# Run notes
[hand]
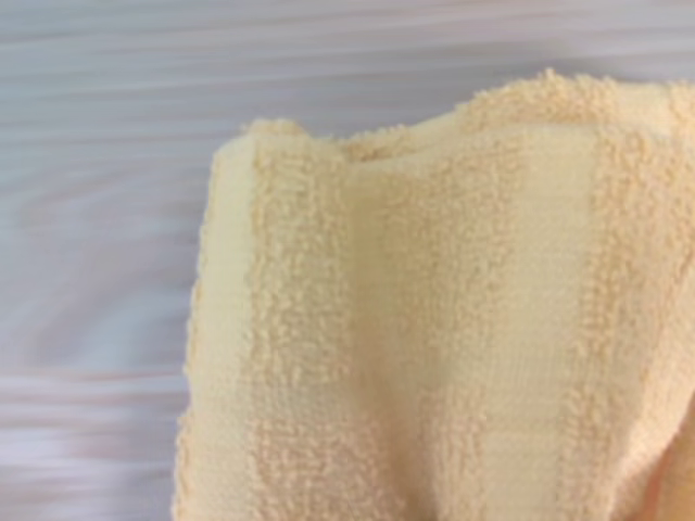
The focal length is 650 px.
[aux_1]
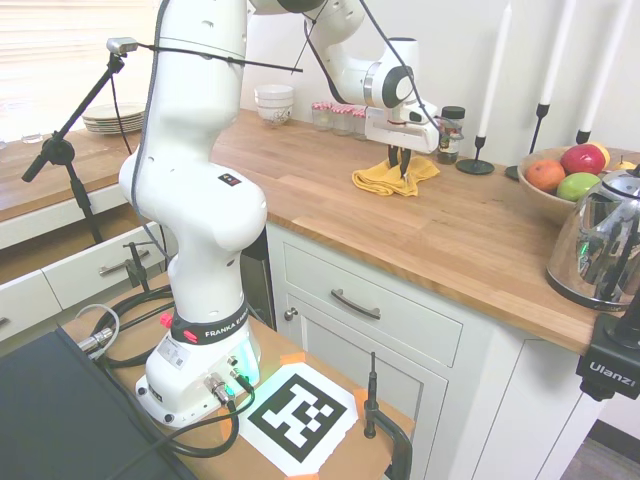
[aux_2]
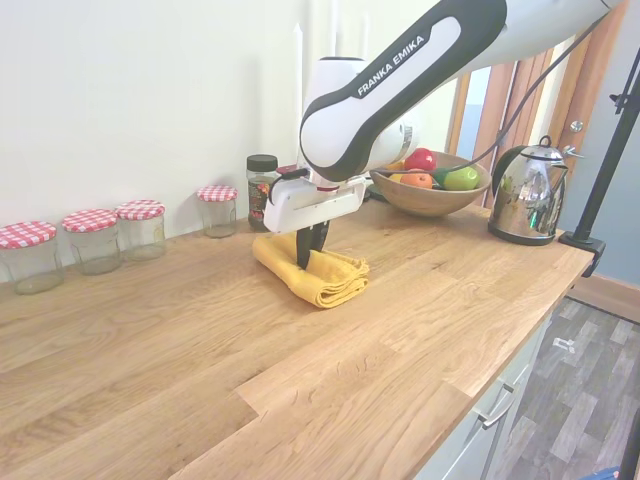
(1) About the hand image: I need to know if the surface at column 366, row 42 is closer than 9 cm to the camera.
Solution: No
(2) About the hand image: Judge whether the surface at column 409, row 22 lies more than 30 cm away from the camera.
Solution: No
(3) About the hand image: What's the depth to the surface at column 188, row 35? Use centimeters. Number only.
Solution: 14.3
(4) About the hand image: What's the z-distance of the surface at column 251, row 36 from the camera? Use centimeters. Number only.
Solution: 14.2
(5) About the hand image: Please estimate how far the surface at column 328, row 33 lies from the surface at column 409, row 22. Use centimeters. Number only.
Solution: 1.8
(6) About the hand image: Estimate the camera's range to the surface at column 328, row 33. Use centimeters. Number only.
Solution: 14.2
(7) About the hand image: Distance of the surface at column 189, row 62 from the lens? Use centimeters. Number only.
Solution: 14.2
